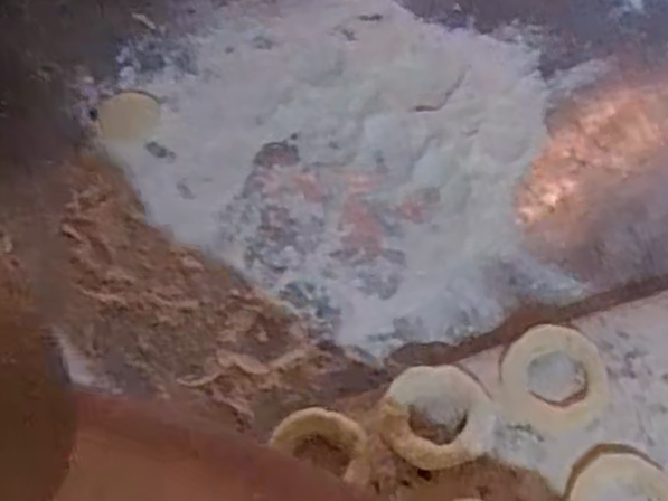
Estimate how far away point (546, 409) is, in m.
0.525
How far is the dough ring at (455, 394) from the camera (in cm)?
51.8
